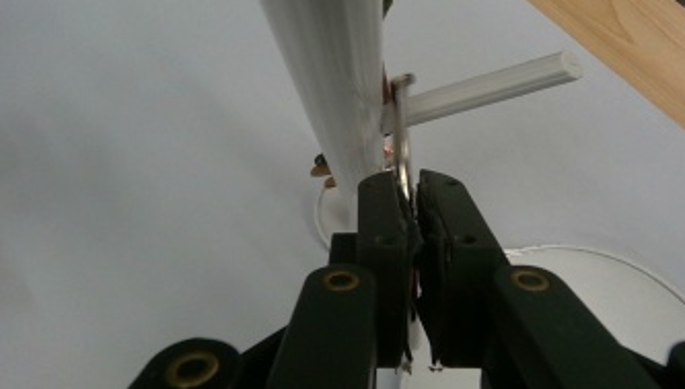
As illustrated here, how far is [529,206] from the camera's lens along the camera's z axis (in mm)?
249

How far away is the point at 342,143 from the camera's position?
96mm

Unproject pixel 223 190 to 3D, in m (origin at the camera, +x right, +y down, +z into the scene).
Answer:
(-0.071, -0.003, 0.272)

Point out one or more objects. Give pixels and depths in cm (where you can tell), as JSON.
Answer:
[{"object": "white peg", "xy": [490, 87], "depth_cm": 10.5}, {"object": "white stand post", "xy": [313, 50], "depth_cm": 7.6}, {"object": "thin metal ring", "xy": [402, 132]}]

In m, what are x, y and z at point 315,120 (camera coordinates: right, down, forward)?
(-0.006, -0.018, 0.110)

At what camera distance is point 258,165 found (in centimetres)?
27.3

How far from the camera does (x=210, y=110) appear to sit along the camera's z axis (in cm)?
28.5

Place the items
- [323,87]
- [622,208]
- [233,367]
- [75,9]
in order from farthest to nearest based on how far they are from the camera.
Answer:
[75,9]
[622,208]
[323,87]
[233,367]

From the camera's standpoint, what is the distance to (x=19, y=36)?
313 mm

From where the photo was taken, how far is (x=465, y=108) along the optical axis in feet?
0.365

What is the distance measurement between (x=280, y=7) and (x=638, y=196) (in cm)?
25.3

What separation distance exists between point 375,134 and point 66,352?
0.248 m

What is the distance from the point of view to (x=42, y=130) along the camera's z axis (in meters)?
0.294

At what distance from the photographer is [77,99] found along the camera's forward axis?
296mm

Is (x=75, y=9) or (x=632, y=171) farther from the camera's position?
(x=75, y=9)

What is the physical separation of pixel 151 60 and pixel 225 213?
0.117m

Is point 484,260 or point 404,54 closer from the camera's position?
point 484,260

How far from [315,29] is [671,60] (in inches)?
12.32
